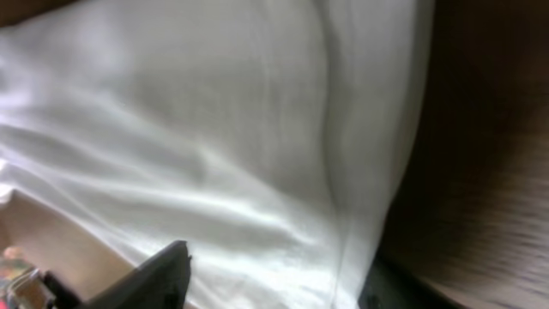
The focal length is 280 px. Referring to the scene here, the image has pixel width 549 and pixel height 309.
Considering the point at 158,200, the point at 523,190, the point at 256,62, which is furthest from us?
the point at 158,200

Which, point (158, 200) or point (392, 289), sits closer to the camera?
point (392, 289)

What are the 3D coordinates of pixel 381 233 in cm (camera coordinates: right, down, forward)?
(3.4, 2.5, 8.7)

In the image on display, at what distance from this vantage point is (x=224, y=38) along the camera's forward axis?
3.51 inches

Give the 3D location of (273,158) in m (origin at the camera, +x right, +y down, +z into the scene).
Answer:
(0.000, 0.002, 0.098)

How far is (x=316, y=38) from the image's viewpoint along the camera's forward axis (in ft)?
0.243

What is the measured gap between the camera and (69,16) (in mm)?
138

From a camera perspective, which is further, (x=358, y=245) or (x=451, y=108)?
(x=358, y=245)

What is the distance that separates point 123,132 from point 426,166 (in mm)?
141

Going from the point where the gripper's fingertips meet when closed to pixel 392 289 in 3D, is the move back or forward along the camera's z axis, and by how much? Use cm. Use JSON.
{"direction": "back", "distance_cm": 2.8}

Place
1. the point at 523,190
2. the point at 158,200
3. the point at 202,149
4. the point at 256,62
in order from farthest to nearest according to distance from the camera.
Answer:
the point at 158,200
the point at 202,149
the point at 256,62
the point at 523,190

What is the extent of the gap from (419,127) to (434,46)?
1.9 centimetres

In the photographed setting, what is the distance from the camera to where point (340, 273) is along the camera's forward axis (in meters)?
0.102

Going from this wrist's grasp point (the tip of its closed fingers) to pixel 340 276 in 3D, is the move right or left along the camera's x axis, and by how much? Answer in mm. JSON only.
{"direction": "right", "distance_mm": 25}

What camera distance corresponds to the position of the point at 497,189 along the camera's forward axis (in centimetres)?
6.6

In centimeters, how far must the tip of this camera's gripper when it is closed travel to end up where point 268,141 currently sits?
3.9

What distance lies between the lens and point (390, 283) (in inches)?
2.66

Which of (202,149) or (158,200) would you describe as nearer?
(202,149)

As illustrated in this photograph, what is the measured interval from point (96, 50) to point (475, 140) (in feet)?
0.506

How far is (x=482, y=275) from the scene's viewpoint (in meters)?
0.075

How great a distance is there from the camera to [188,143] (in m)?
0.121

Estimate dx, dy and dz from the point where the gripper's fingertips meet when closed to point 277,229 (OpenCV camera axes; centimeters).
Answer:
(0.2, -0.5, 1.4)

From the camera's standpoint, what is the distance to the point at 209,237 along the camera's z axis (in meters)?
0.136

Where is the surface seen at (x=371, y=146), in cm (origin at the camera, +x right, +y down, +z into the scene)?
(2.8, -0.2, 7.8)

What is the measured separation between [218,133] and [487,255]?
92mm

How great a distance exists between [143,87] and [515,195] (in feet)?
0.436

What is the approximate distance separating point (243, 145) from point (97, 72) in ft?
0.302
